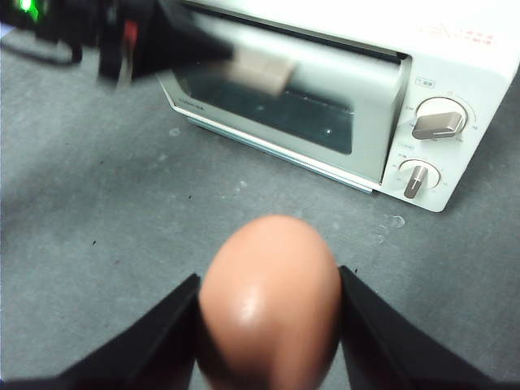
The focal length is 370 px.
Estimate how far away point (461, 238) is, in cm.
38.2
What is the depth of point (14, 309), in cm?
39.1
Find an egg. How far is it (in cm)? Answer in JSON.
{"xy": [270, 296], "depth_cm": 9.0}
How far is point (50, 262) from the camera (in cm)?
41.8
